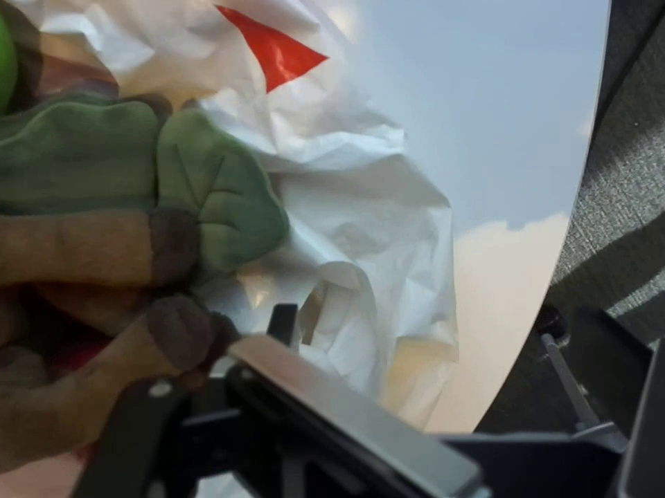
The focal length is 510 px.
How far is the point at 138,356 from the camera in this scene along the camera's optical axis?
0.178 m

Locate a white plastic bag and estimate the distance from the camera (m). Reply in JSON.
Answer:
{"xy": [351, 200], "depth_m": 0.205}

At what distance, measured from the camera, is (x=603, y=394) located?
0.466 ft

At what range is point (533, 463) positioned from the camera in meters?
0.086

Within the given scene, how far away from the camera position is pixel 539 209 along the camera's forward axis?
0.238 m

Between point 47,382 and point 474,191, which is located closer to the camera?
point 47,382

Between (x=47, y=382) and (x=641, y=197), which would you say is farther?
(x=641, y=197)

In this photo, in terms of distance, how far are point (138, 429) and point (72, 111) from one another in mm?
136

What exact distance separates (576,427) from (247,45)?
1.351 m

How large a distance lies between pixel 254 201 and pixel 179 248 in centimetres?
3.2

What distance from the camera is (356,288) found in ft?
0.674

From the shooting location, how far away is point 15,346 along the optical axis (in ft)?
0.617

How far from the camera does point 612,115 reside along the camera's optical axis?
0.936 metres

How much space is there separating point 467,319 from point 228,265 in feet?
0.463

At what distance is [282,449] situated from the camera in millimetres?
96

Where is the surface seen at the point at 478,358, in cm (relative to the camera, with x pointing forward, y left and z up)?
(28.6, -8.3, -6.2)

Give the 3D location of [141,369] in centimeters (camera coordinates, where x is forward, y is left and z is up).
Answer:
(17.7, 6.6, -4.2)

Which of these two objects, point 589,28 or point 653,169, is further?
point 653,169
